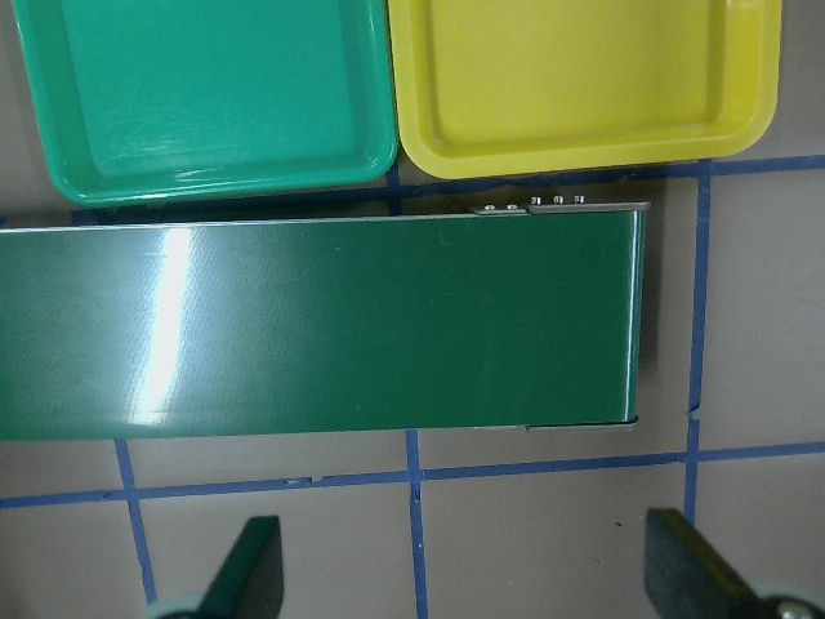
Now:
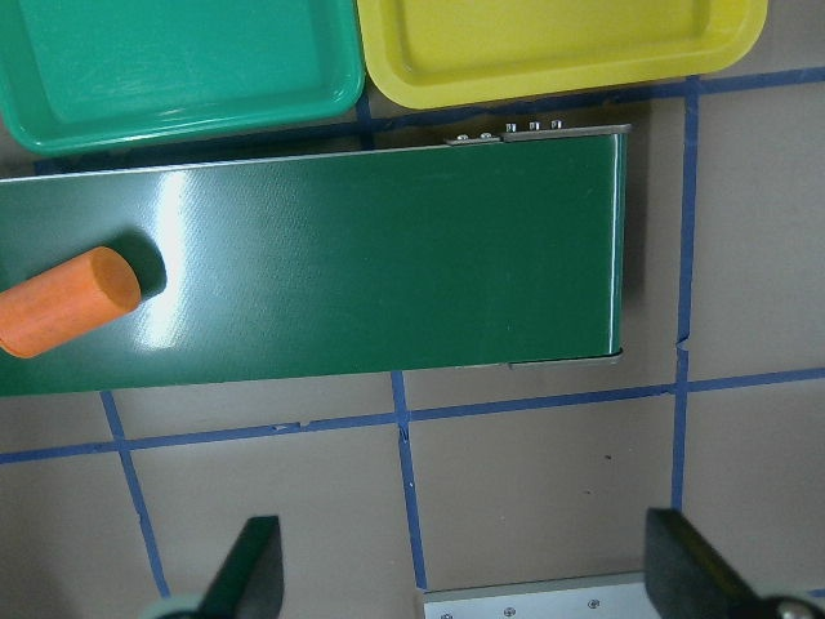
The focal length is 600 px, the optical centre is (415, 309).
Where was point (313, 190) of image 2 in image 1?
[345, 251]
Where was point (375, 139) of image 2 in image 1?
[402, 205]
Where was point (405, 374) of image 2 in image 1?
[420, 433]
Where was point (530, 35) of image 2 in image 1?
[553, 115]
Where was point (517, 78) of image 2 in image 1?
[541, 154]
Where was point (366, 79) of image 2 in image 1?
[399, 149]
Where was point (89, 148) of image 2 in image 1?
[128, 202]
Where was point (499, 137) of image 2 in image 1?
[525, 209]
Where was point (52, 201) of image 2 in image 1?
[91, 251]
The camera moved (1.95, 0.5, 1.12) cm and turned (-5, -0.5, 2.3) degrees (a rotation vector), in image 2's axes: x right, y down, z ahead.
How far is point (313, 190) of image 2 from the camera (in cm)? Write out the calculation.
Same point in image 1: (345, 251)
Lens distortion: small
Without the rotation = (345, 251) rotated by (5, 0.5, -2.3) degrees = (346, 200)
Parallax in x = 346 - 313 = 33 px
Pixels from centre = 346 - 415 = -69 px
Depth = (focal length * move right - pixels from centre * move ahead) / parallax = (600 * 1.95 - (-69) * 1.12) / 33 = (1170 - (-77.28)) / 33 = 1247.28 / 33 = 37.8 cm
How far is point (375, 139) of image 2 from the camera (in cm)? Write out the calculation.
Same point in image 1: (402, 205)
Lens distortion: small
Without the rotation = (402, 205) rotated by (5, 0.5, -2.3) degrees = (402, 151)
Parallax in x = 402 - 375 = 27 px
Pixels from centre = 402 - 415 = -13 px
Depth = (focal length * move right - pixels from centre * move ahead) / parallax = (600 * 1.95 - (-13) * 1.12) / 27 = (1170 - (-14.56)) / 27 = 1184.56 / 27 = 43.9 cm
